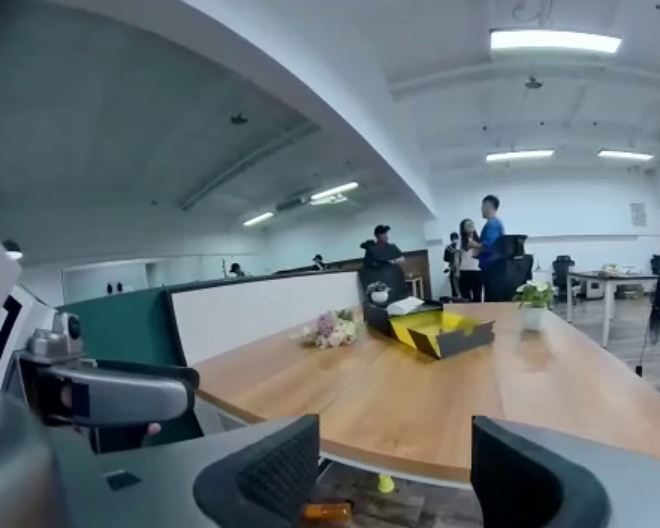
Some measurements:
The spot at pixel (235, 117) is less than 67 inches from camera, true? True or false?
False
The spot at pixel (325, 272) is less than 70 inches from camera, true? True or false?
True
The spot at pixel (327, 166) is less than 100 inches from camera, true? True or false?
False
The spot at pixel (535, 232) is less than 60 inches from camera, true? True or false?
False
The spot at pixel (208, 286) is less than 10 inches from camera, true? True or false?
False
